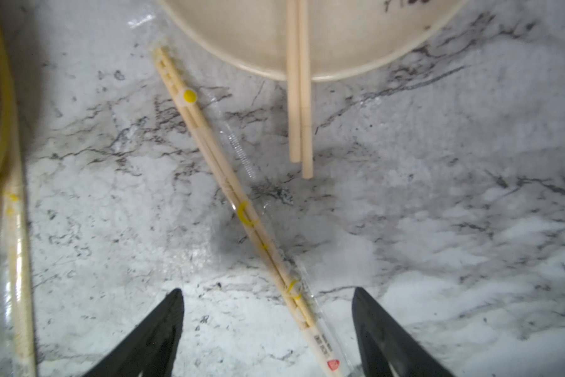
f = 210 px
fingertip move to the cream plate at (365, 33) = right: 4.2 cm, up: 10.1 cm, forward: 4.8 cm
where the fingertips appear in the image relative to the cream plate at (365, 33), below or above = below
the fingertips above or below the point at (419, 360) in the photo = above
